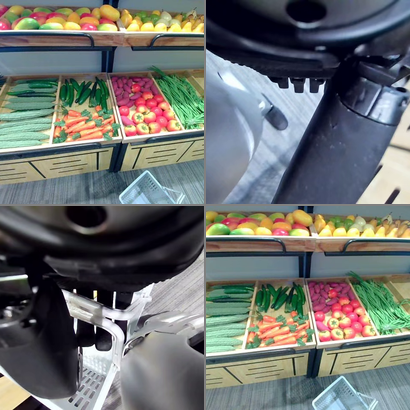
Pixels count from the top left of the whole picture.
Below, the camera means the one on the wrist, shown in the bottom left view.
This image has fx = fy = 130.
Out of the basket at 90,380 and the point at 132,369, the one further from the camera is the basket at 90,380.
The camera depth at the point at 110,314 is 89 millimetres.
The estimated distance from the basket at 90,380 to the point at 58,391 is 273 millimetres.
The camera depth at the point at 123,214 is 39 millimetres.
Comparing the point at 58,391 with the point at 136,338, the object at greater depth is the point at 136,338.
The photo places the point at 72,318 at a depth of 88 millimetres.
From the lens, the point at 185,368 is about 86 millimetres away.
